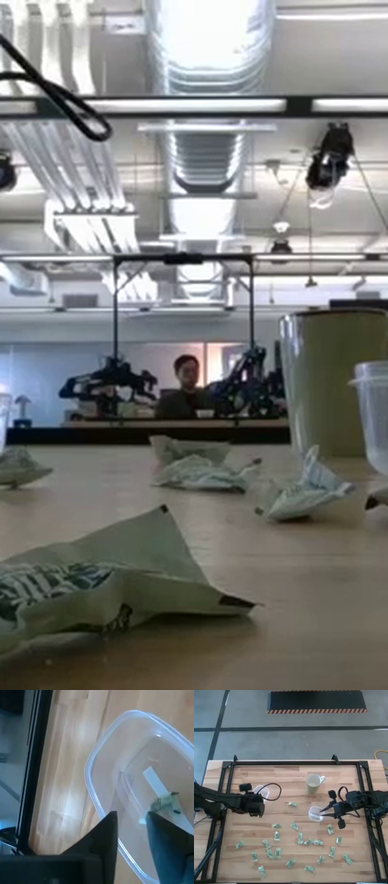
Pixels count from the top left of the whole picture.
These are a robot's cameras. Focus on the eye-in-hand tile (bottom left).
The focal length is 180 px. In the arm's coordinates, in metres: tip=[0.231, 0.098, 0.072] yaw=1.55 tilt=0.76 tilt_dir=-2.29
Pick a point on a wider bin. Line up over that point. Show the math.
Wider bin: pixel (169, 792)
Where the gripper would land: (170, 815)
Offset right in the picture ≈ -0.001 m
Offset up in the picture ≈ 0.022 m
Picture right, in the arm's axes = (cos(yaw), sin(yaw)) = (cos(1.55), sin(1.55)) = (0.021, 1.000)
Picture up, in the arm's axes = (-sin(yaw), cos(yaw)) = (-1.000, 0.021)
Move = offset right × picture right + offset up × picture up = -0.001 × (0.021, 1.000) + 0.022 × (-1.000, 0.021) = (-0.022, -0.001) m
Goal = tip + move = (0.231, 0.098) + (-0.022, -0.001) = (0.209, 0.097) m
Length of the move = √((-0.022)² + (-0.001)²) = 0.022 m
Lined up already (within 0.02 m)? 0.022 ≥ 0.02, so no
